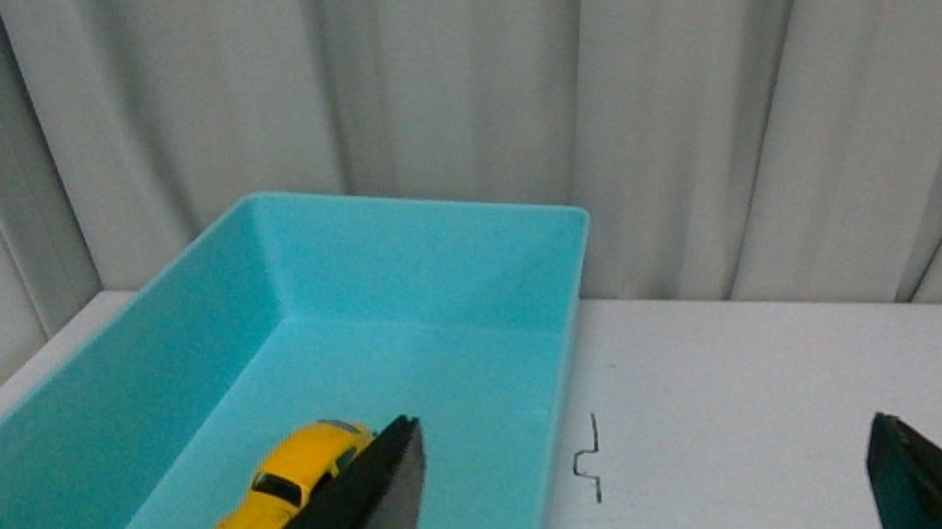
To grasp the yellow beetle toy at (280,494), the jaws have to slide left.
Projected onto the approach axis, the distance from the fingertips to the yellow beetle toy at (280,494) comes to 182 mm.
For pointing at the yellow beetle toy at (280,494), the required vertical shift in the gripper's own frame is down.
